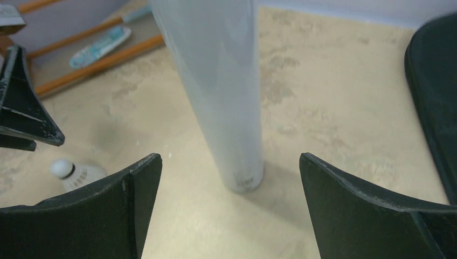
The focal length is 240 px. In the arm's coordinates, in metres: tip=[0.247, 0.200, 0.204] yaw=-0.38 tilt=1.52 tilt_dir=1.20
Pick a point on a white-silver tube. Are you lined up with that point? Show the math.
White-silver tube: at (208, 27)
Going straight down, the gripper lands at: (254, 231)
Offset right in the picture ≈ -0.004 m
Offset up in the picture ≈ 0.056 m
Picture right, in the arm's axes = (cos(yaw), sin(yaw)) = (cos(-0.38), sin(-0.38)) = (0.929, -0.371)
Picture up, in the arm's axes = (-sin(yaw), cos(yaw)) = (0.371, 0.929)
Move = offset right · picture right + offset up · picture up = -0.004 · (0.929, -0.371) + 0.056 · (0.371, 0.929) = (0.017, 0.054) m
New position = tip + move = (0.247, 0.200) + (0.017, 0.054) = (0.264, 0.254) m
Length of the move = √(0.017² + 0.054²) = 0.057 m
Lined up (within 0.02 m)? 0.057 ≥ 0.02, so no
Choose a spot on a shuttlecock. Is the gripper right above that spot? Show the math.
Shuttlecock: at (76, 175)
Going straight down, the gripper lands at: (254, 231)
Offset right in the picture ≈ -0.262 m
Offset up in the picture ≈ 0.078 m
Picture right, in the arm's axes = (cos(yaw), sin(yaw)) = (cos(-0.38), sin(-0.38)) = (0.929, -0.371)
Picture up, in the arm's axes = (-sin(yaw), cos(yaw)) = (0.371, 0.929)
Move = offset right · picture right + offset up · picture up = -0.262 · (0.929, -0.371) + 0.078 · (0.371, 0.929) = (-0.214, 0.170) m
New position = tip + move = (0.247, 0.200) + (-0.214, 0.170) = (0.033, 0.370) m
Length of the move = √((-0.214)² + 0.170²) = 0.273 m
Lined up (within 0.02 m)? 0.273 ≥ 0.02, so no
